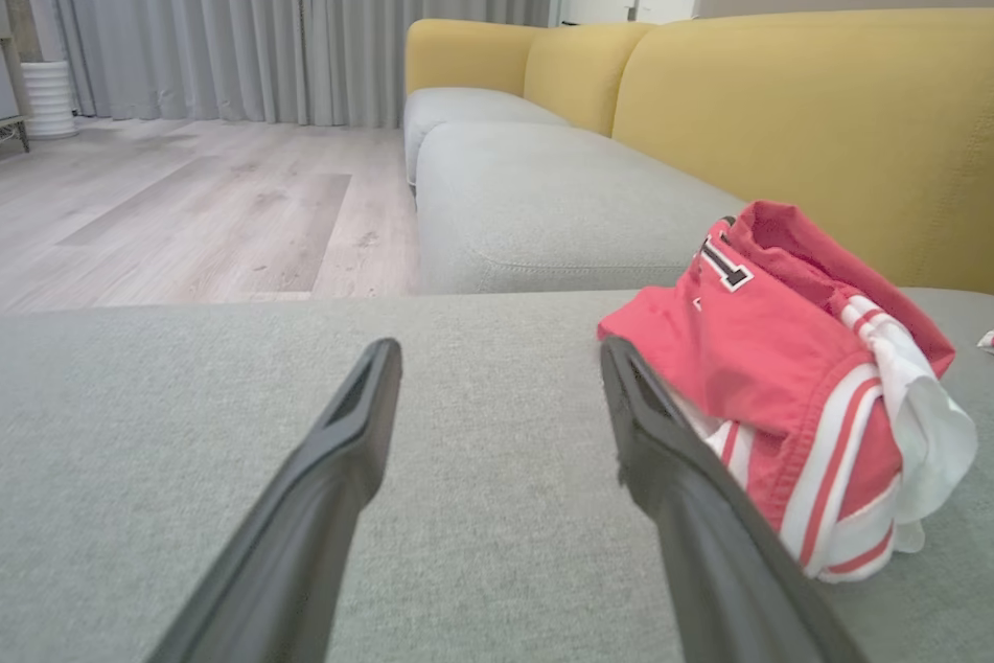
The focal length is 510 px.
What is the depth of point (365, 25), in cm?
321.4
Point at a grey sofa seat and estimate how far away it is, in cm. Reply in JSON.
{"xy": [555, 213], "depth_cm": 69.6}
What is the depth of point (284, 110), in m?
3.343
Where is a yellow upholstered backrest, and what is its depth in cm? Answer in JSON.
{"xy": [937, 124], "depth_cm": 63.1}
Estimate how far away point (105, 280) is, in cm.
119.3
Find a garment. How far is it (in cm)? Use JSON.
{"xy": [802, 355], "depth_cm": 20.7}
